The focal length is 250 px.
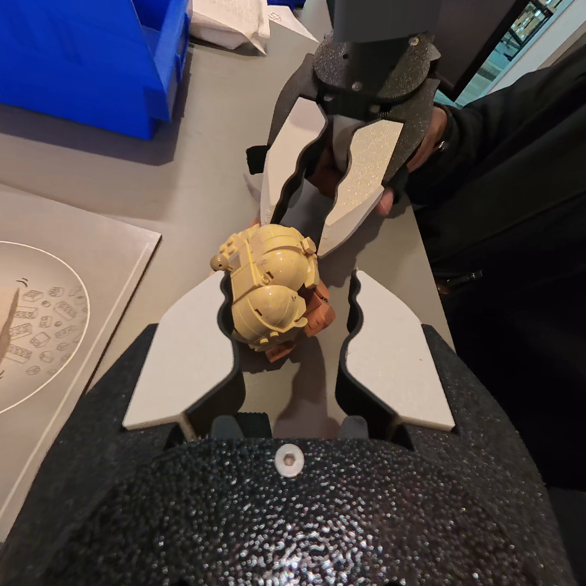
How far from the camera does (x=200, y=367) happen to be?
2.85 inches

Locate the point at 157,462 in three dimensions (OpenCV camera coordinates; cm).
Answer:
(-2.7, 3.4, 4.9)

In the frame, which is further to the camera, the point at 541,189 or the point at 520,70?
the point at 520,70

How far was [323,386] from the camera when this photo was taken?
7.51 inches

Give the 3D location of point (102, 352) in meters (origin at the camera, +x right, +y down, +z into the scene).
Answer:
(-0.116, 0.036, 0.150)

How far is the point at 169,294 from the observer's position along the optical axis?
7.06 inches

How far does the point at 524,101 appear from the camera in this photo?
0.895 feet

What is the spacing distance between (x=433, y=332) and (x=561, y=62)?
387 millimetres

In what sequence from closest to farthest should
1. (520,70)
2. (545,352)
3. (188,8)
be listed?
(545,352), (188,8), (520,70)

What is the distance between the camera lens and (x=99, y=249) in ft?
0.567

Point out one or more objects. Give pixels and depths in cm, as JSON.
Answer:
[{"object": "grey table", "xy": [203, 158], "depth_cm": 24.2}, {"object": "blue bin", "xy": [79, 57], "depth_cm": 16.5}]

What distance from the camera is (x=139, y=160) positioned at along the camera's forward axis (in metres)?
0.216

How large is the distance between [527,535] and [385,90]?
0.196 metres

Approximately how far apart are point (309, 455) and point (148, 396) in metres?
0.044

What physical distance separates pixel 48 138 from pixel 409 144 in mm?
271

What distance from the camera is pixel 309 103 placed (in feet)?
0.528

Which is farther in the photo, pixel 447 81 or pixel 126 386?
pixel 447 81

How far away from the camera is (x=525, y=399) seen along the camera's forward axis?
22.6 cm
